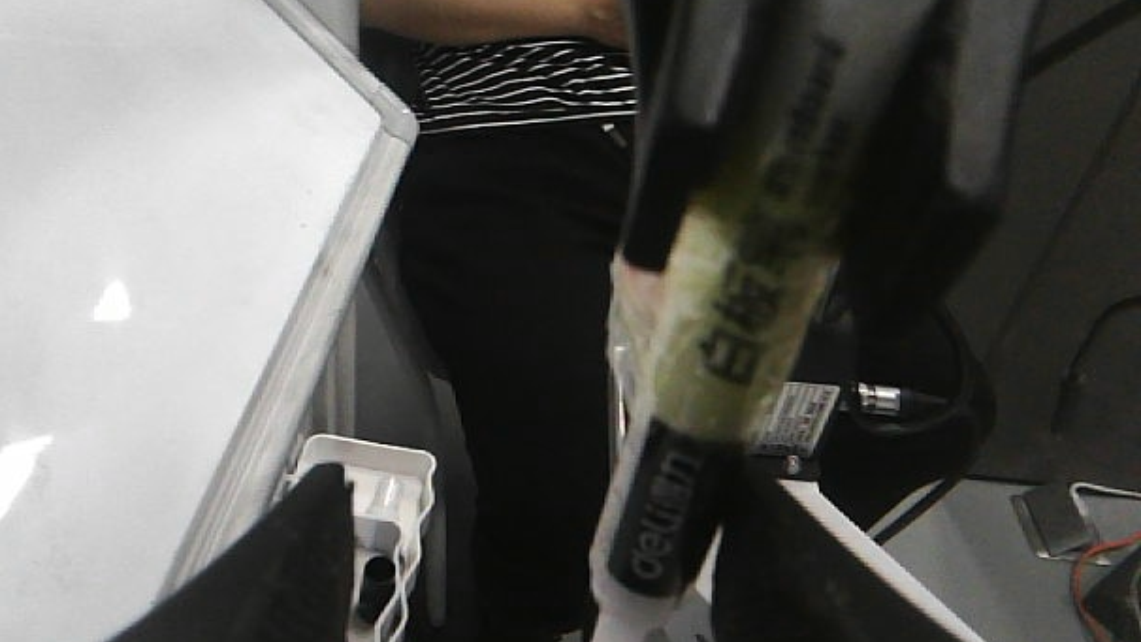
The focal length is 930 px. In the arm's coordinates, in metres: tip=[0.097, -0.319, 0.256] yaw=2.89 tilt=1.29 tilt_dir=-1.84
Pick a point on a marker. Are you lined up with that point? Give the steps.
Marker: at (727, 307)
Going straight down, the gripper lands at: (536, 531)
Offset right in the picture ≈ 0.016 m
Offset up in the picture ≈ -0.004 m
Picture right, in the arm's axes = (cos(yaw), sin(yaw)) = (cos(2.89), sin(2.89)) = (-0.969, 0.249)
Picture up, in the arm's axes = (-sin(yaw), cos(yaw)) = (-0.249, -0.969)
Move = offset right * picture right + offset up * picture up = 0.016 * (-0.969, 0.249) + (-0.004) * (-0.249, -0.969) = (-0.015, 0.008) m
Target = tip + move = (0.097, -0.319) + (-0.015, 0.008) = (0.082, -0.311) m
Distance to move = sqrt((-0.015)^2 + 0.008^2) = 0.017 m
Lined up (within 0.02 m)? 0.017 < 0.02, so yes
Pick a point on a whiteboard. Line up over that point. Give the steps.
Whiteboard: at (108, 230)
Going straight down, the gripper lands at: (536, 531)
Offset right in the picture ≈ -0.131 m
Offset up in the picture ≈ 0.178 m
Picture right, in the arm's axes = (cos(yaw), sin(yaw)) = (cos(2.89), sin(2.89)) = (-0.969, 0.249)
Picture up, in the arm's axes = (-sin(yaw), cos(yaw)) = (-0.249, -0.969)
Move = offset right * picture right + offset up * picture up = -0.131 * (-0.969, 0.249) + 0.178 * (-0.249, -0.969) = (0.083, -0.205) m
Target = tip + move = (0.097, -0.319) + (0.083, -0.205) = (0.180, -0.524) m
Distance to move = sqrt(0.083^2 + (-0.205)^2) = 0.221 m
Lined up before the move (within 0.02 m)? 0.221 >= 0.02, so no
